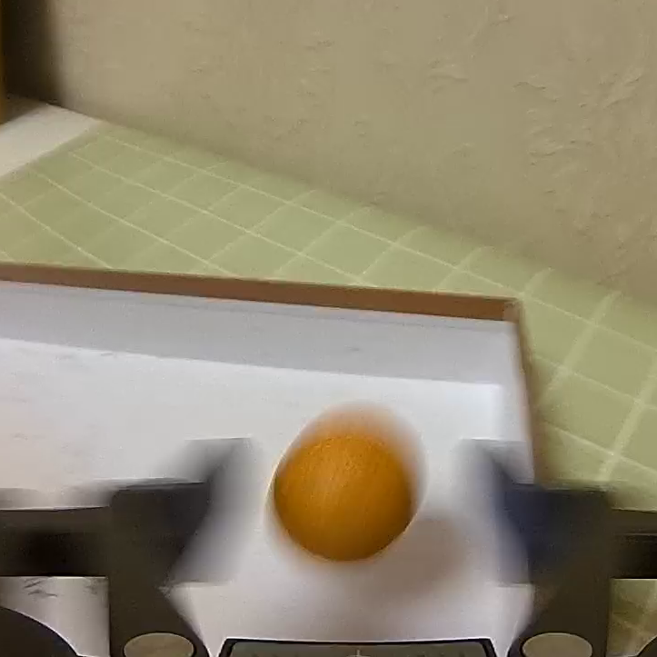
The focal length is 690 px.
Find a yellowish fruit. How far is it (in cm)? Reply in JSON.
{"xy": [341, 485], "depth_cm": 12.4}
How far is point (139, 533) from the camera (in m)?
0.08
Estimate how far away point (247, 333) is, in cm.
28.1
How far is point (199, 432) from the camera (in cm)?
25.9
